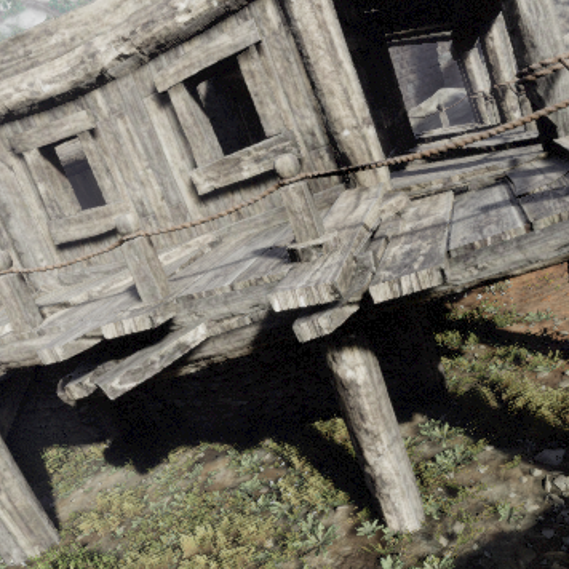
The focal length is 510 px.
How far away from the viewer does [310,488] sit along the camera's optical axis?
536 cm

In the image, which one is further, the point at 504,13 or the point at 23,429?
the point at 23,429

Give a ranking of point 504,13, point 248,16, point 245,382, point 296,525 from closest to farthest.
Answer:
point 296,525, point 504,13, point 248,16, point 245,382

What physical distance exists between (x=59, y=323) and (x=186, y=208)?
2.40 meters

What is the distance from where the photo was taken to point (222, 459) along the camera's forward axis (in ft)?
22.0

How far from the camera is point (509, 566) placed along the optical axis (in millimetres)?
3715

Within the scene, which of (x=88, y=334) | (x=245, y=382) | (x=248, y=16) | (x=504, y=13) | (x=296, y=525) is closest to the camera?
(x=88, y=334)

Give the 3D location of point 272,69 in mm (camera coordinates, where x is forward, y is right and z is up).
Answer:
(5927, -125, 2275)

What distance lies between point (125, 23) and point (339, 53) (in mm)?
2494

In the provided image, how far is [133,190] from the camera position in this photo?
687 centimetres

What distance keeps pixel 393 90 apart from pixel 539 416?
699cm

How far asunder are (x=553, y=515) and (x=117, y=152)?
628 cm

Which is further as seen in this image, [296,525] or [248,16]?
[248,16]

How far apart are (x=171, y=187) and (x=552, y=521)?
5480 millimetres

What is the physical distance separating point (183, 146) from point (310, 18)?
2.01 metres

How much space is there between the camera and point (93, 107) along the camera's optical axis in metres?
6.75

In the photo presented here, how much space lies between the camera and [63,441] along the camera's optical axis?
8.21m

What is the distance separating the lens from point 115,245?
4.56 meters

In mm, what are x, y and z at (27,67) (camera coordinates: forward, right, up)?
(6819, -3182, 2623)

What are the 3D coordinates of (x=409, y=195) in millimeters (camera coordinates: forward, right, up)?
(5774, 1378, 928)

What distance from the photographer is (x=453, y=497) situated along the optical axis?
460cm

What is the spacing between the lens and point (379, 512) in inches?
177
